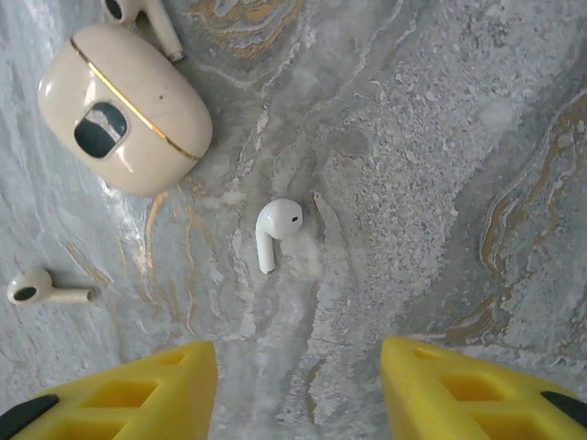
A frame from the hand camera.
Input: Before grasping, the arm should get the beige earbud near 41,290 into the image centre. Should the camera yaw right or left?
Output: left
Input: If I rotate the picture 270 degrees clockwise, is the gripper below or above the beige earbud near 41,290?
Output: above
